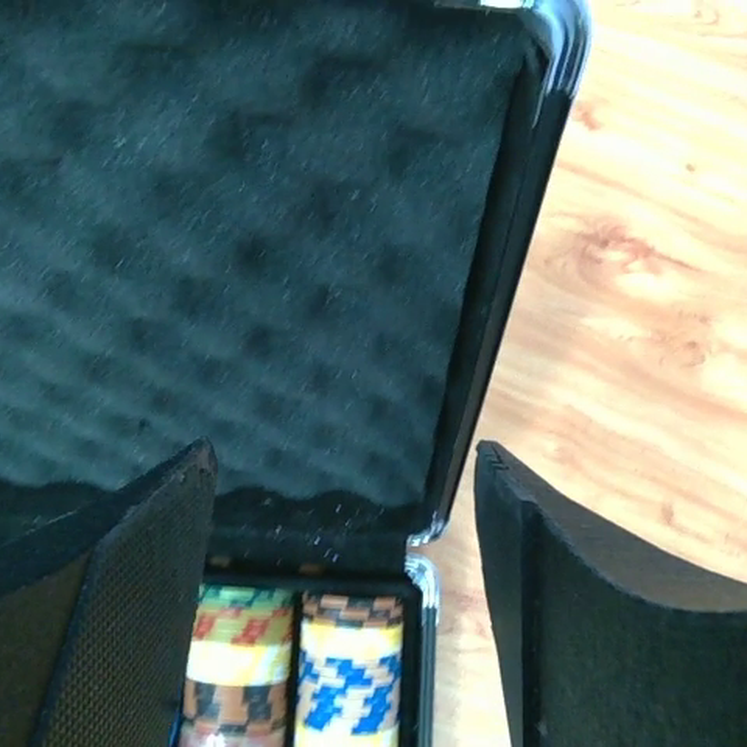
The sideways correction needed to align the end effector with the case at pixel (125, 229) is 5 cm left.
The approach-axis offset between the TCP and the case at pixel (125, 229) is 5 cm.
